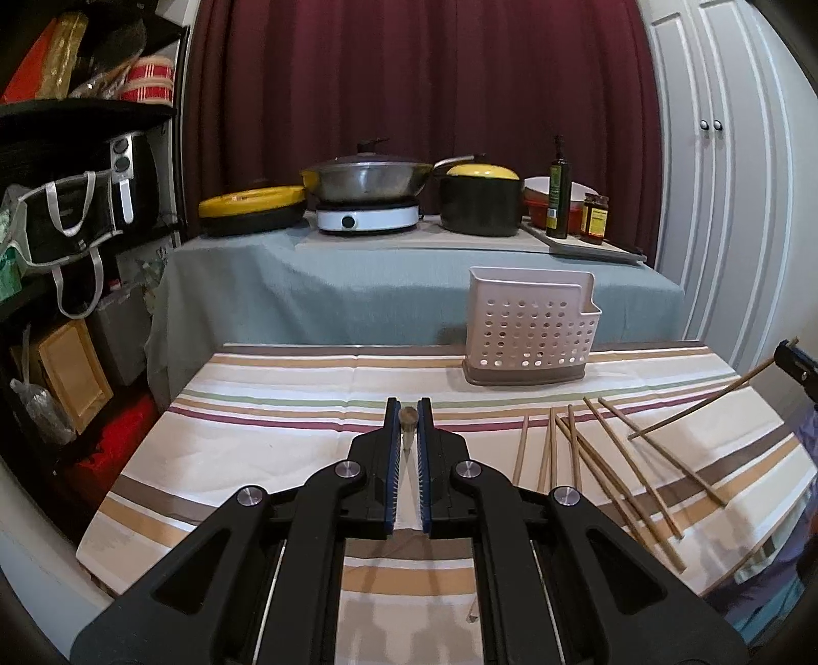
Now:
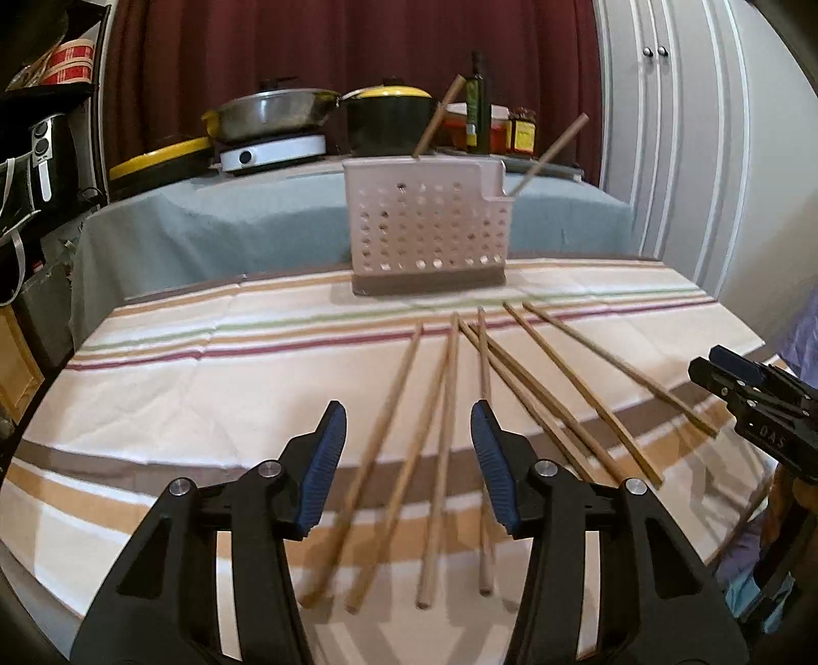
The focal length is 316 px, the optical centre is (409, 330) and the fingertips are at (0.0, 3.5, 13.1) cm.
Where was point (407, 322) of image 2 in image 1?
[516, 413]
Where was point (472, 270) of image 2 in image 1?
[562, 368]
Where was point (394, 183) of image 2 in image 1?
[516, 300]
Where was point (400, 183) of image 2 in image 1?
[520, 301]
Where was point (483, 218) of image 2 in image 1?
[577, 329]
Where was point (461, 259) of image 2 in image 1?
[556, 360]
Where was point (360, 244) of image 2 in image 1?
[481, 344]
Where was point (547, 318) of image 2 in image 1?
[615, 412]
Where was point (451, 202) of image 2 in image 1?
[556, 317]
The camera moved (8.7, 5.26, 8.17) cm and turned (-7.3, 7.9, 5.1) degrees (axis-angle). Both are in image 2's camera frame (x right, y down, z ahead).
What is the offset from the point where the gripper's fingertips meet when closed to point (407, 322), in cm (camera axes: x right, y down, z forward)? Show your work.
Match in image 1: (516, 413)
Lens distortion: too large to triangulate
Estimated depth ≈ 30.7 cm
Right of the camera = (x - centre x) × depth / focal length = (407 - 409) × 30.7 / 316 = -0.2 cm
Down from the camera = (y - centre y) × depth / focal length = (322 - 330) × 30.7 / 316 = -0.8 cm
Offset = (right, down, depth) - fingertips = (-0.2, -0.8, 30.7) - (0.0, 3.5, 13.1) = (-0.2, -4.3, 17.6) cm
Between the fingers? no
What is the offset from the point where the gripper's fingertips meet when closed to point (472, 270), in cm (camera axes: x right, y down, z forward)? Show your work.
Match in image 1: (562, 368)
Lens distortion: too large to triangulate
Estimated depth ≈ 36.0 cm
Right of the camera ≈ 7.4 cm
Down from the camera ≈ -7.1 cm
Offset = (right, down, depth) - fingertips = (7.4, -7.1, 36.0) - (0.0, 3.5, 13.1) = (7.4, -10.6, 22.9) cm
Between the fingers? no
